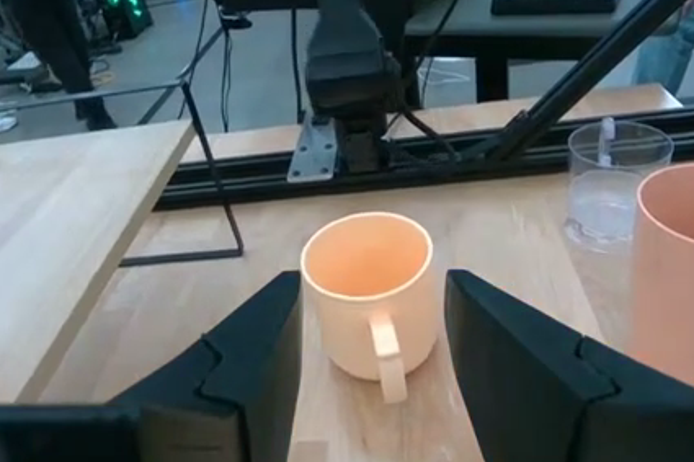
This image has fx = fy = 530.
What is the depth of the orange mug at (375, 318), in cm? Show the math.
Real span ≈ 12.6 cm
Edge pixels: (359, 215), (388, 402)
Apparent span = sqrt((388 - 359)^2 + (402 - 215)^2) = 189 px
Distance from the camera = focal length * real span / apparent span = 530 * 12.6 / 189 = 35.3 cm
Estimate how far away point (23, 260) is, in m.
0.303
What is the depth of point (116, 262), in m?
0.302
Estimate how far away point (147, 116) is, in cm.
315.4
